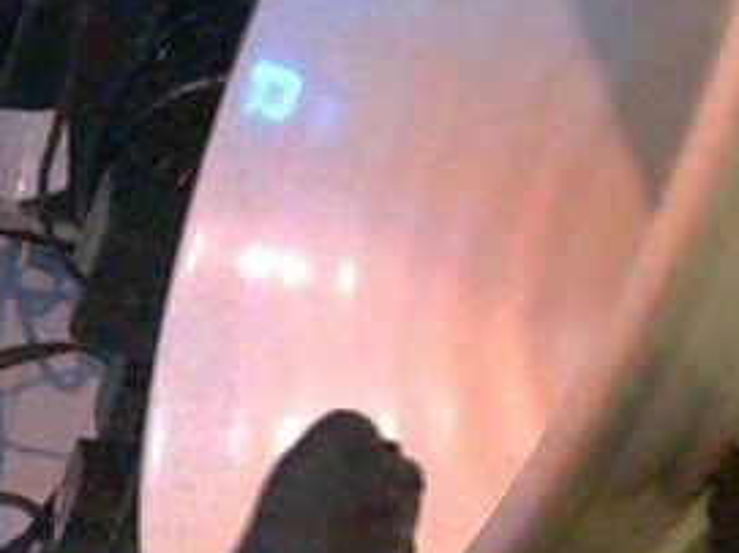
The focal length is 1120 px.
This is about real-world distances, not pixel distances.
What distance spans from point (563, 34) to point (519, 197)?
0.027m

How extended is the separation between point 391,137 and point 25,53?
0.364m

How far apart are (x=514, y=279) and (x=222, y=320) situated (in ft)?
0.185

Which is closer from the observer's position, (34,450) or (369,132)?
(369,132)

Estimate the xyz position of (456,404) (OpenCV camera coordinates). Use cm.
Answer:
(1.4, 2.1, 17.8)

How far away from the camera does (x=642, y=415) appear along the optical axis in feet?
0.247

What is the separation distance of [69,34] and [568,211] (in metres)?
0.385

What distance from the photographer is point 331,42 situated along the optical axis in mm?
204

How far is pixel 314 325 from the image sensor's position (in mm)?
198

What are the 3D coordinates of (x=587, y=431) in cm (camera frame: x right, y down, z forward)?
(1.5, 1.1, 7.4)

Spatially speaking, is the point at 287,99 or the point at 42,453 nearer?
the point at 287,99

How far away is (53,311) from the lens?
0.626m

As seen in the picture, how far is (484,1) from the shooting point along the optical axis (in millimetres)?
190

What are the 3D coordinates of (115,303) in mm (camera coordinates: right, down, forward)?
(-81, 10, 359)

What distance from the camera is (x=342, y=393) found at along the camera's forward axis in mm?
191

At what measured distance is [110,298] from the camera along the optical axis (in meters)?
0.359

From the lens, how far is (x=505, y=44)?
7.44 inches

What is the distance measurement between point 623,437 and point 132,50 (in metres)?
0.462

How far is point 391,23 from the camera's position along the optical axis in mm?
198

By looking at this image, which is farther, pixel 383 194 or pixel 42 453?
pixel 42 453

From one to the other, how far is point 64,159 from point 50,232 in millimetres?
53
